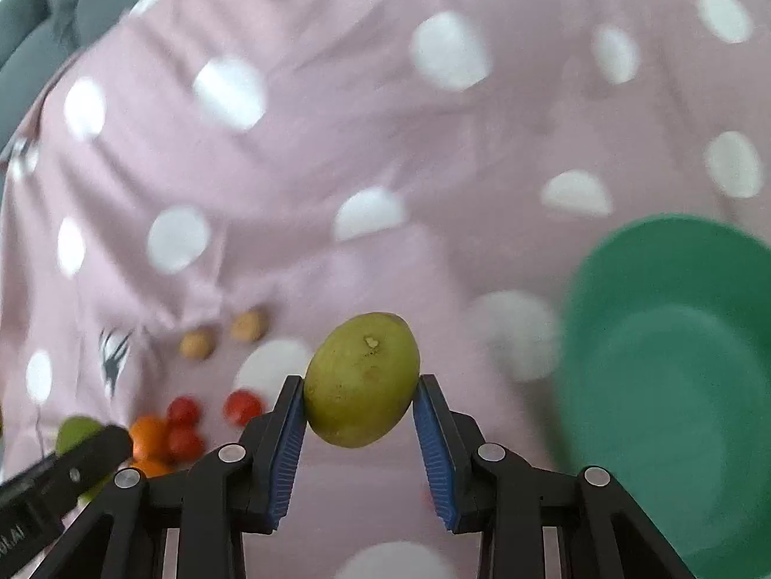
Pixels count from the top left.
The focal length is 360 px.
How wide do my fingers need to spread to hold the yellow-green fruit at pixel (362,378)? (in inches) Approximately 1.3 inches.
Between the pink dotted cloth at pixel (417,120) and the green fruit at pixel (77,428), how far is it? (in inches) I get 13.0 inches.
